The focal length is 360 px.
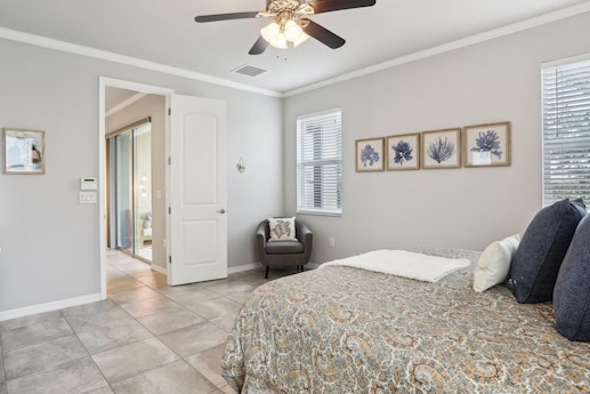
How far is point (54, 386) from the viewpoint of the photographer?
215 cm

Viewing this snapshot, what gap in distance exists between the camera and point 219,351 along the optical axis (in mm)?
2643

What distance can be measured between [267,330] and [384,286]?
631 millimetres

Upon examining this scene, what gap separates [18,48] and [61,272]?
218 centimetres

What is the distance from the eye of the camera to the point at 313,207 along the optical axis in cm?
523

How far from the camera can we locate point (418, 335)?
4.19 ft

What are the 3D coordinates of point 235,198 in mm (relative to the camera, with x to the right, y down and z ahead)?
(-839, 13, 4970)

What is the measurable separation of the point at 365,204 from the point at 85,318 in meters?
3.23

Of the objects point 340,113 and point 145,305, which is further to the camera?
point 340,113

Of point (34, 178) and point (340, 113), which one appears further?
point (340, 113)

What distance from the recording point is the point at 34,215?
3340mm

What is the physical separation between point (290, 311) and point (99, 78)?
341 cm

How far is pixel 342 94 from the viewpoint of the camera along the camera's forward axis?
15.3 ft

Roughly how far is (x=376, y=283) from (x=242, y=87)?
3.84 metres

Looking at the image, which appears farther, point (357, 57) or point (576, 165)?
point (357, 57)

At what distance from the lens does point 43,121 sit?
3.35 metres

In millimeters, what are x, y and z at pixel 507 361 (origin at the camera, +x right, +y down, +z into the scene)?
(625, 484, 1096)

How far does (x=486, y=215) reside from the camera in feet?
11.3

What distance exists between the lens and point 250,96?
5111 mm

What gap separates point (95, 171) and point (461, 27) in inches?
153

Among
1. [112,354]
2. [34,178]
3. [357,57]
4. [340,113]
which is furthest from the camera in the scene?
[340,113]

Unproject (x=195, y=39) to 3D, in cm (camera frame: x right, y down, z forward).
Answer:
(-97, -154, 340)

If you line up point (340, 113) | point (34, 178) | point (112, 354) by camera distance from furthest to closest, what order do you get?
1. point (340, 113)
2. point (34, 178)
3. point (112, 354)
